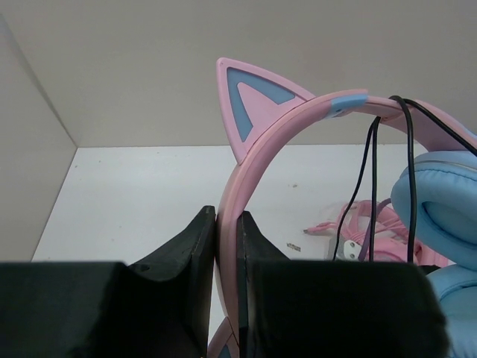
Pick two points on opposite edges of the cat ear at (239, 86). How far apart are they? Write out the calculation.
Real span ≈ 3.9 cm
Endpoints: (217, 62), (272, 124)
Apparent span = √((272 − 217)² + (124 − 62)²) = 83 px
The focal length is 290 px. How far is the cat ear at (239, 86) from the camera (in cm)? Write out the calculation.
Depth = focal length × real span ÷ apparent span = 290 × 3.9 ÷ 83 = 13.6 cm
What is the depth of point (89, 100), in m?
0.676
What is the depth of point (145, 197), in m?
0.697
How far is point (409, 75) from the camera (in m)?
0.662
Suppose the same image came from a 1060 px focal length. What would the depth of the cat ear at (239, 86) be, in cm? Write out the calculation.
Depth = focal length × real span ÷ apparent span = 1060 × 3.9 ÷ 83 = 49.8 cm
